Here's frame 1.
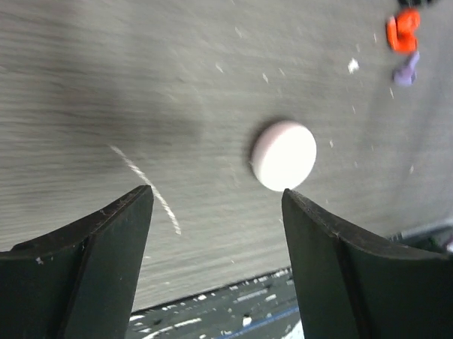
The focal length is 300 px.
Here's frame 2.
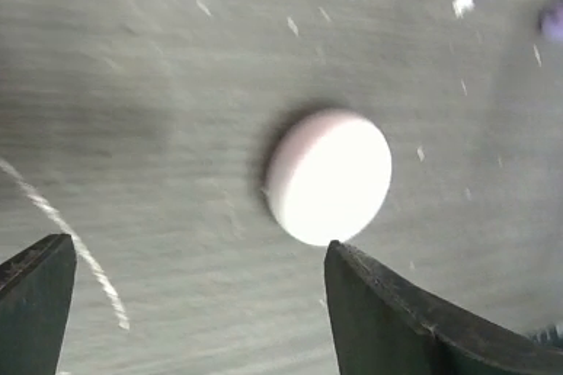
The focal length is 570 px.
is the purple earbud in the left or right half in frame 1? Right.
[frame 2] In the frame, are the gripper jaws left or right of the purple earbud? Left.
